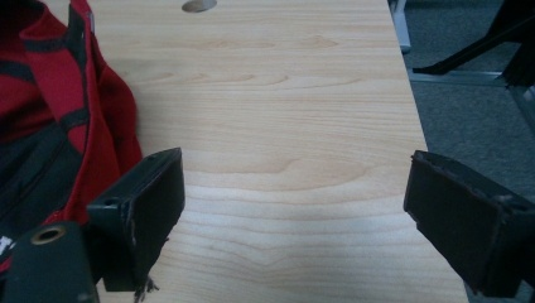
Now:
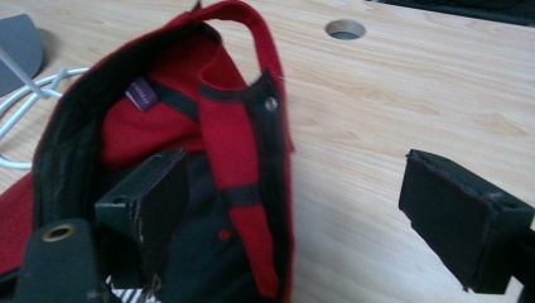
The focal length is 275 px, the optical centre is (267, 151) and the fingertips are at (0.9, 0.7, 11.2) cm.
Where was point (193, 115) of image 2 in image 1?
[29, 77]
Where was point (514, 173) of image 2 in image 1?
[329, 69]
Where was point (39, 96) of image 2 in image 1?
out of view
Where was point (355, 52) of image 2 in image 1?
[207, 19]
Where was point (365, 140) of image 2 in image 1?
[214, 76]
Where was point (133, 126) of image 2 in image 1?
out of view
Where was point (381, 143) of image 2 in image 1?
[227, 74]
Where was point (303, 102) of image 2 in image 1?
[160, 63]
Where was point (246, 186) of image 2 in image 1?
[78, 110]
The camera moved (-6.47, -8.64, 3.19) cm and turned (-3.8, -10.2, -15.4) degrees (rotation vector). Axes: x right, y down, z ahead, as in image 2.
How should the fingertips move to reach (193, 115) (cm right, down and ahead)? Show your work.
Same point in image 1: (29, 77)
Lens distortion: small
Corrected for the turn = (29, 77) rotated by (3.8, 10.2, 15.4) degrees = (125, 18)
Disparity in y = 18 - 115 = -97 px
Pixels from centre = 18 - 151 = -133 px
Depth = (focal length × move down - pixels from centre × move ahead) / disparity = (275 × (-8.64) - (-133) × 3.19) / (-97) = (-2376 - (-424.27)) / (-97) = -1951.73 / (-97) = 20.1 cm
Right of the camera = (x - centre x) × depth / focal length = (193 - 267) × 20.1 / 275 = -5.4 cm
Down from the camera = (y - centre y) × depth / focal length = (115 - 151) × 20.1 / 275 = -2.6 cm
From the fingertips = (right, down, depth) - fingertips = (-5.4, -2.6, 20.1) - (0.9, 0.7, 11.2) = (-6.3, -3.3, 8.9) cm
Is that point where the fingertips would close? no
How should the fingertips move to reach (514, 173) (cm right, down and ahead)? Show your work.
Same point in image 1: (329, 69)
Lens distortion: small
Corrected for the turn = (329, 69) rotated by (3.8, 10.2, 15.4) degrees = (409, 71)
Disparity in x = 409 - 514 = -105 px
Pixels from centre = 409 - 267 = 142 px
Depth = (focal length × move right - pixels from centre × move ahead) / disparity = (275 × (-6.47) - 142 × 3.19) / (-105) = (-1779.25 - 452.98) / (-105) = -2232.23 / (-105) = 21.3 cm
Right of the camera ≈ 19.3 cm
Down from the camera ≈ 1.8 cm
From the fingertips = (right, down, depth) - fingertips = (19.3, 1.8, 21.3) - (0.9, 0.7, 11.2) = (18.4, 1.1, 10.1) cm
Is that point where the fingertips would close? no
